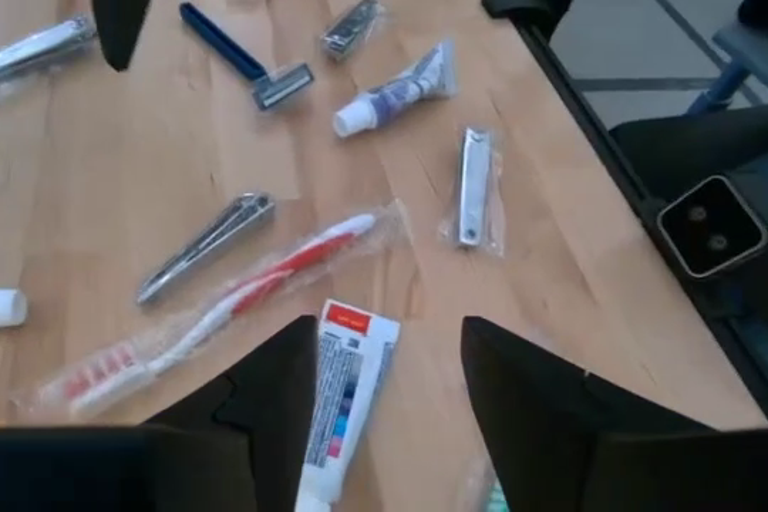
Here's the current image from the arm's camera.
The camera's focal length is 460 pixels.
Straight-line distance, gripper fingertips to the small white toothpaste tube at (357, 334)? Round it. The gap is 10 centimetres.
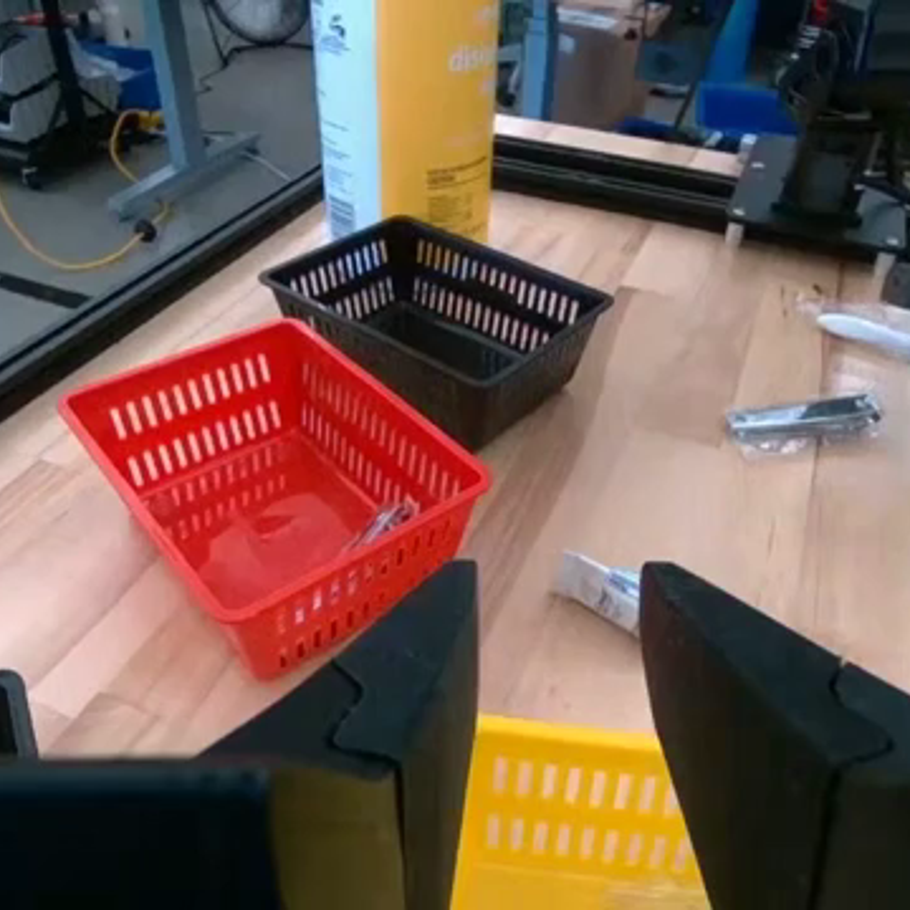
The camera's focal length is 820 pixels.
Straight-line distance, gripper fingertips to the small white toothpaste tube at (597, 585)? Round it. The gap is 21 centimetres.
